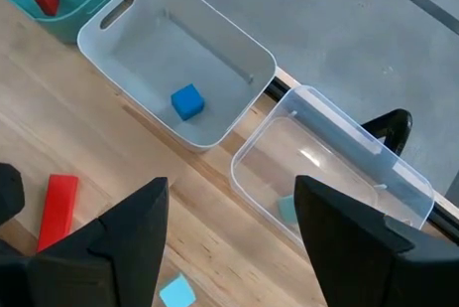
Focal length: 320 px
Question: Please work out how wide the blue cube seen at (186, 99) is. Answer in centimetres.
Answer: 3.4 centimetres

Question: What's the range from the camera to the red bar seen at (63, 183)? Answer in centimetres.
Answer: 37.4 centimetres

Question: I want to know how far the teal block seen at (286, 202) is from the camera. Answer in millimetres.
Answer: 409 millimetres

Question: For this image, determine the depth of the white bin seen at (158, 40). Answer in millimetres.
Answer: 449 millimetres

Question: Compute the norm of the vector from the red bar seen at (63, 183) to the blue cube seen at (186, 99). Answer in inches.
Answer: 6.9 inches

